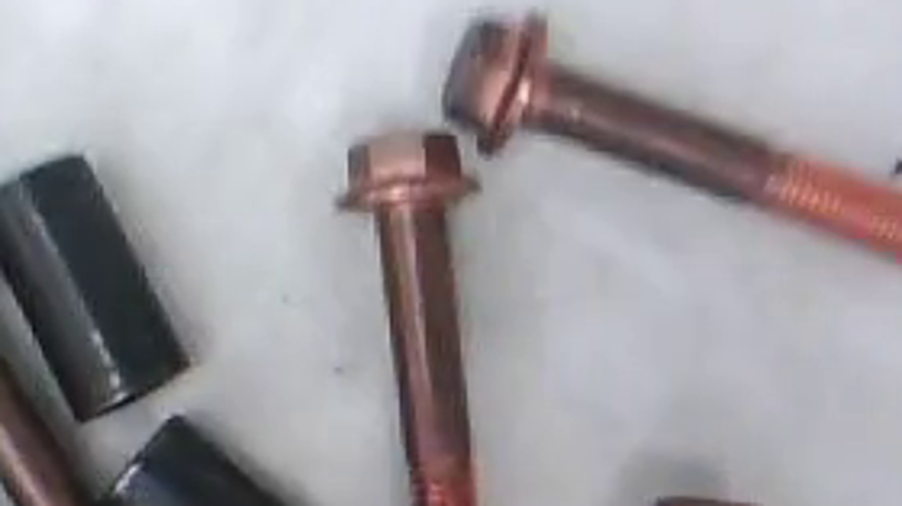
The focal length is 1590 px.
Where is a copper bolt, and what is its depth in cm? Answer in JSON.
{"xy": [507, 85], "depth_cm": 18.6}
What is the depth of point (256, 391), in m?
0.192
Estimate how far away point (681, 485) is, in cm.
19.4
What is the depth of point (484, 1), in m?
0.188
